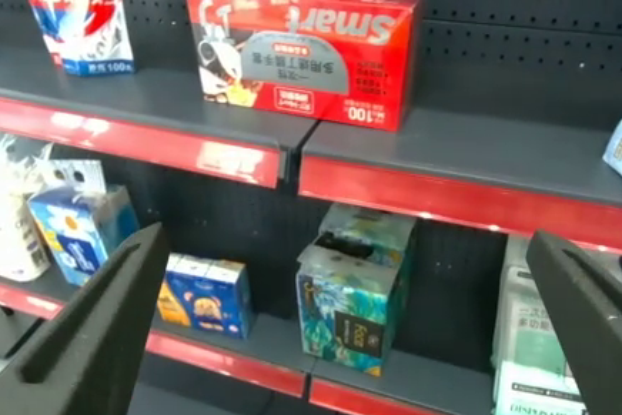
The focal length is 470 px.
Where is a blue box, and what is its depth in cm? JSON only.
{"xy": [86, 221], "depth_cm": 71.3}
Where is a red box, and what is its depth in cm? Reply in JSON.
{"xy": [308, 57], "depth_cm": 47.4}
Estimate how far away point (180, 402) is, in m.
1.029
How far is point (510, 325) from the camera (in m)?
0.679
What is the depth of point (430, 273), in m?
0.875
